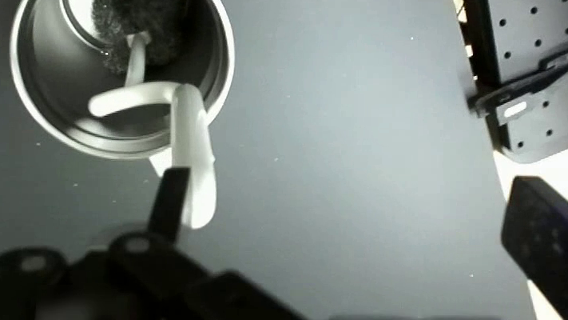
[request] Roughly how far is the surface at (396, 175) from the surface at (387, 188) in the actual scene?
A) 68 millimetres
B) 15 millimetres
C) 41 millimetres
D) 25 millimetres
[reply] B
[request] Between the surface at (280, 102) and the surface at (175, 250), which is nearer the lens?
A) the surface at (175, 250)
B) the surface at (280, 102)
[reply] A
[request] Of the surface at (130, 258) and the surface at (25, 234), which lies nearer to the camera?
A) the surface at (25, 234)
B) the surface at (130, 258)
[reply] B
[request] Are the camera and the surface at (396, 175) separated by more than 1000 millimetres?
A) No
B) Yes
[reply] A
[request] how far apart the surface at (25, 234) and the surface at (175, 250)
A) 92 millimetres
B) 415 millimetres
C) 43 millimetres
D) 196 millimetres
[reply] B
